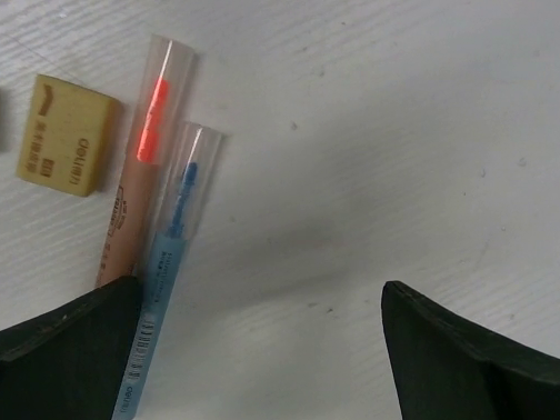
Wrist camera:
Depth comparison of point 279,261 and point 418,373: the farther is point 279,261.
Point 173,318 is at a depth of 16.0 cm.
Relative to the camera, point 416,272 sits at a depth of 17.4 cm.
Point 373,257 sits 16.9 cm from the camera.
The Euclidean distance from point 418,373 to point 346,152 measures 8.0 cm.
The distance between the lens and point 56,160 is 13.1 cm.
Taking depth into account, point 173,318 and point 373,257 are 8.0 cm apart.
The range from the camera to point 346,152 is 15.8 cm.
